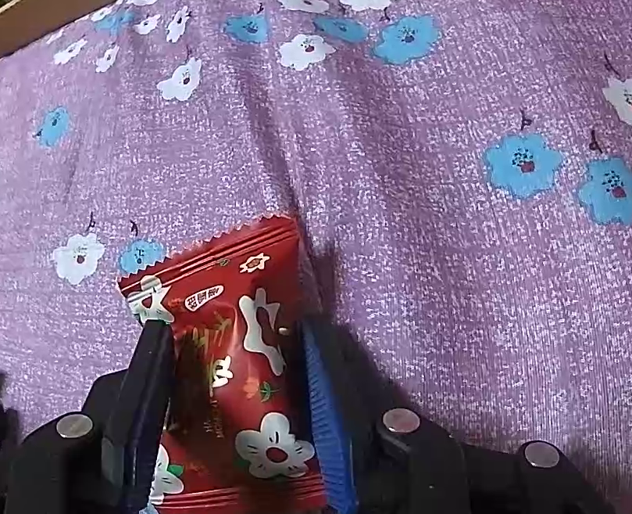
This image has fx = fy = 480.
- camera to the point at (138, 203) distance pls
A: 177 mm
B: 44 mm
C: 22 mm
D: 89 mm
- A: 177 mm
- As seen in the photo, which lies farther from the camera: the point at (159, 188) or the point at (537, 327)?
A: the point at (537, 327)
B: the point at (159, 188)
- B: the point at (159, 188)
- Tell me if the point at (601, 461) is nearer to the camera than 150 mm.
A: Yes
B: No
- A: Yes
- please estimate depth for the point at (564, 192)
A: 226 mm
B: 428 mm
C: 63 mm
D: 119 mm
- D: 119 mm
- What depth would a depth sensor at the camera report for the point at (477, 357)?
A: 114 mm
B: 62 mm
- A: 114 mm
